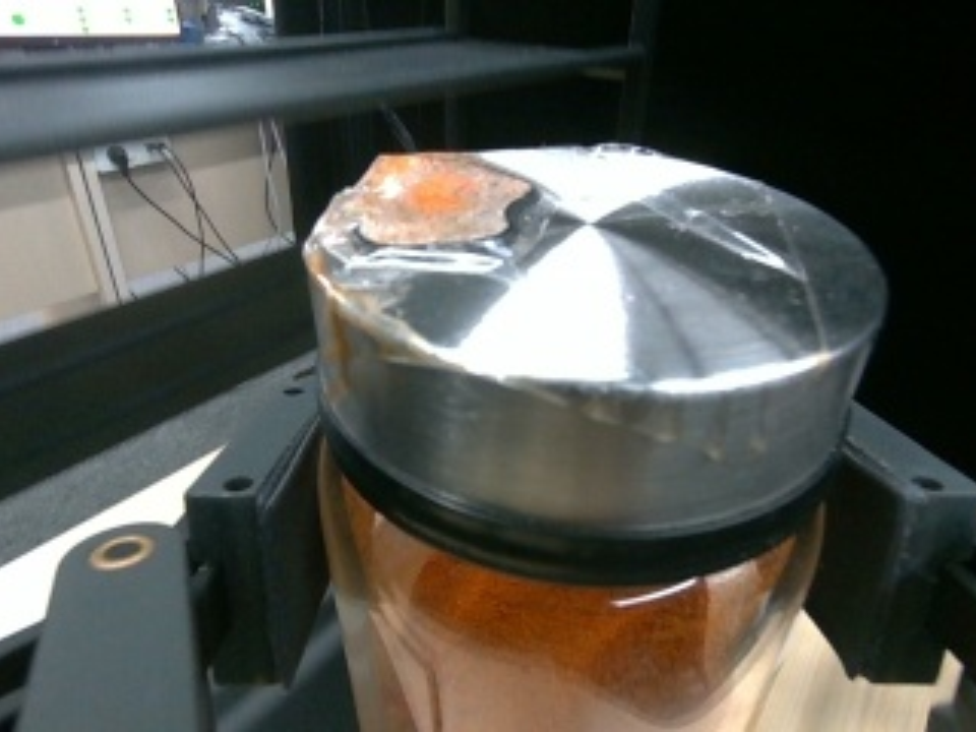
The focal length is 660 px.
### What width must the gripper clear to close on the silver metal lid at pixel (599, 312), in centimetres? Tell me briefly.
For the silver metal lid at pixel (599, 312), the width is 5.3 cm.

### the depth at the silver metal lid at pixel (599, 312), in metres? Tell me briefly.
The silver metal lid at pixel (599, 312) lies at roughly 0.061 m from the camera.

